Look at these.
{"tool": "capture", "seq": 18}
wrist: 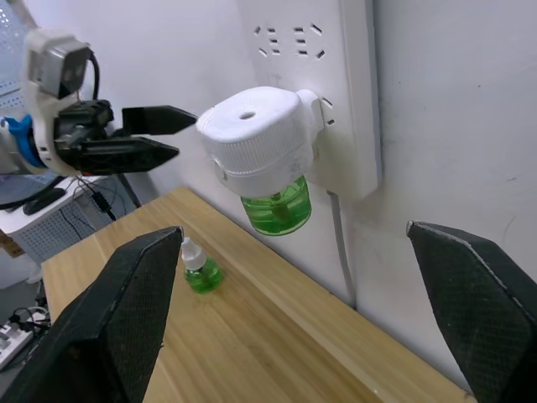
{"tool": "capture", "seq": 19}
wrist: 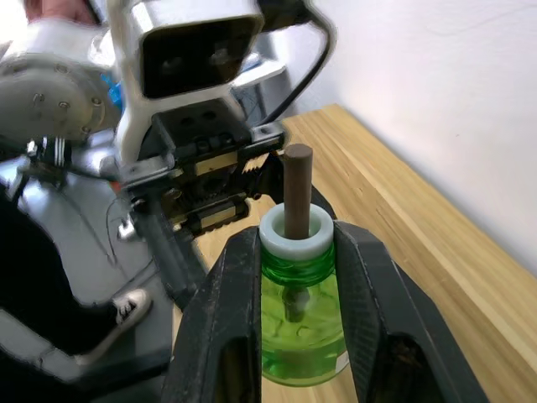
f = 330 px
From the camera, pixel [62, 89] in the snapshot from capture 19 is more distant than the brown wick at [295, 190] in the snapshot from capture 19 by 9.6 cm.
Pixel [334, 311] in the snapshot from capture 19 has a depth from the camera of 9.6 cm.
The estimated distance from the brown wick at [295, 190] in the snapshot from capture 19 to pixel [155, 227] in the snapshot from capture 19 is 6.0 cm.
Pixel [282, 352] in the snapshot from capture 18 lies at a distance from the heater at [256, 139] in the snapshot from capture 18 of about 24.0 cm.
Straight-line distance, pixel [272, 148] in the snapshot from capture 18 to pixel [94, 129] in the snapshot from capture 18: 19.6 cm.
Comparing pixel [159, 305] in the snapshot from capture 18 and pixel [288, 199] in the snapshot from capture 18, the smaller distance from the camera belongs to pixel [159, 305] in the snapshot from capture 18.
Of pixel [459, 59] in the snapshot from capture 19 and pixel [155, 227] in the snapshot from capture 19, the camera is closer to pixel [155, 227] in the snapshot from capture 19.
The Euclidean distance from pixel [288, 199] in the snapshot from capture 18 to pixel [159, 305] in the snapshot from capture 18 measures 12.8 cm.
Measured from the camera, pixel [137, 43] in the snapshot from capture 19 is 10.5 cm away.
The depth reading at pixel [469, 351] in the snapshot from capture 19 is 21.2 cm.
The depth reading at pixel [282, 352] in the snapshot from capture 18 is 32.2 cm.
